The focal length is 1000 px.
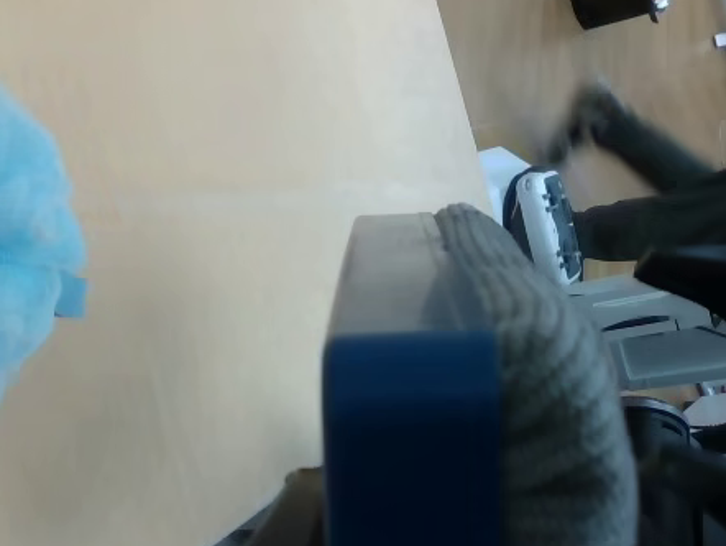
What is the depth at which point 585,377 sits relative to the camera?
0.08m

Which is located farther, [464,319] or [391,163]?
[391,163]

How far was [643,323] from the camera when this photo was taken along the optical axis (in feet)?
3.77

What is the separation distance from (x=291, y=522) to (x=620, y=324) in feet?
3.61

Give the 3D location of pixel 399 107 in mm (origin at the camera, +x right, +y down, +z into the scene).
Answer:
(28, -125, 765)

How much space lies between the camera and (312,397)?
609 mm

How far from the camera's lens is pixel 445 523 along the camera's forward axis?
0.08m

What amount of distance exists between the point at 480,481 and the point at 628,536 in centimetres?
1.5

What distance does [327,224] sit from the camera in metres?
0.66

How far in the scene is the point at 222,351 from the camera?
55.0 centimetres

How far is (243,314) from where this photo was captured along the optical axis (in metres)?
0.57

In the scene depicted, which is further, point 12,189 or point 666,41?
point 666,41

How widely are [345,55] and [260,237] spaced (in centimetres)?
18.6

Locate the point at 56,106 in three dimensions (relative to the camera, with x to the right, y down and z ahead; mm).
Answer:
(-144, -78, 488)

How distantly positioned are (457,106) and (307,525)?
0.77 meters

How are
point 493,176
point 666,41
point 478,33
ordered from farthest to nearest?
point 666,41, point 478,33, point 493,176

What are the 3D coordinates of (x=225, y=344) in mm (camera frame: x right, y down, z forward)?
(-75, 39, 552)

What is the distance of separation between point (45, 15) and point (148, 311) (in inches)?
5.85

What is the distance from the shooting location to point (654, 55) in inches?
164.36

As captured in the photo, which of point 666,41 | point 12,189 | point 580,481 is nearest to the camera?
point 580,481

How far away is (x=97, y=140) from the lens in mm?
505

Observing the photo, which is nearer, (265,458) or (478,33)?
(265,458)

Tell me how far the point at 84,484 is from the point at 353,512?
1.339 feet
